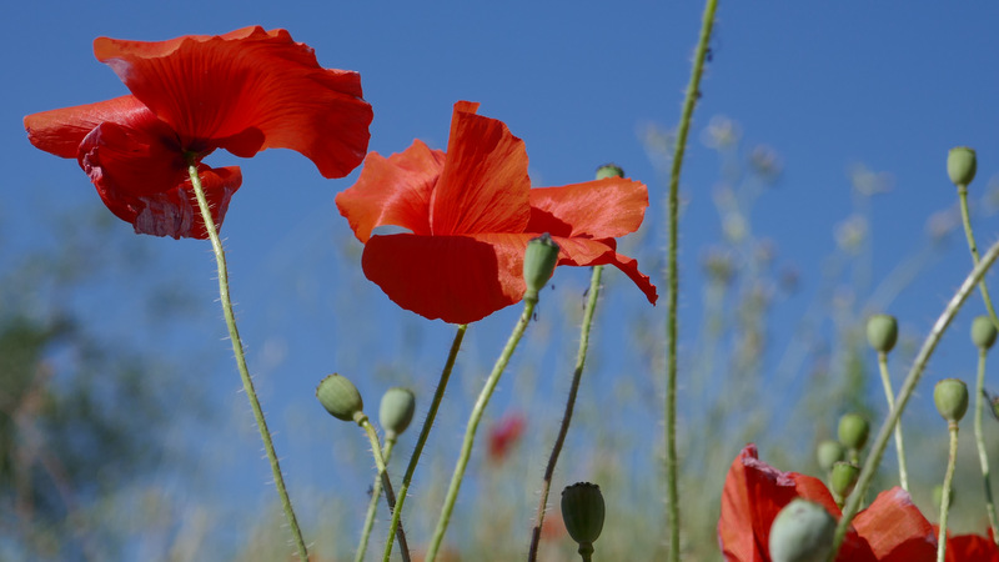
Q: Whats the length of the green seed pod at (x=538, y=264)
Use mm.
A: It measures roughly 14 mm.
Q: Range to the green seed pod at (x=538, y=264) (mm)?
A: It's 349 mm away.
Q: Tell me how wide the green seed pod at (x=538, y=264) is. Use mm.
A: 7 mm wide.
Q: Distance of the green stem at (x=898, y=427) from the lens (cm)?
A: It's about 40.4 cm away.
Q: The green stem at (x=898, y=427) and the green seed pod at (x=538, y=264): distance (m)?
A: Around 0.112 m.
